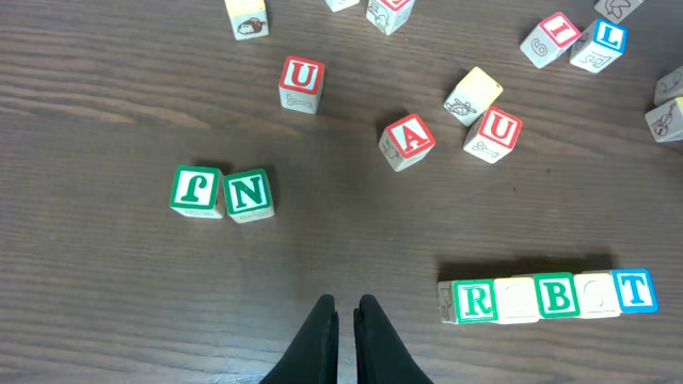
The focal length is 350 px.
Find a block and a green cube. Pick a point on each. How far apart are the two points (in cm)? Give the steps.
Block: pixel (477, 91), depth ~ 27.5 cm
Green cube: pixel (248, 186), depth ~ 23.9 cm
Offset across the image ~ 18.8 cm
Depth offset = 27.5 - 23.9 = 3.6 cm
Distance = sqrt(offset across the image**2 + depth offset**2) = sqrt(18.8**2 + 3.6**2) = 19.1 cm
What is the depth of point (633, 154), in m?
0.311
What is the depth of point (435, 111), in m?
0.302
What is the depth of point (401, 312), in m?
0.256
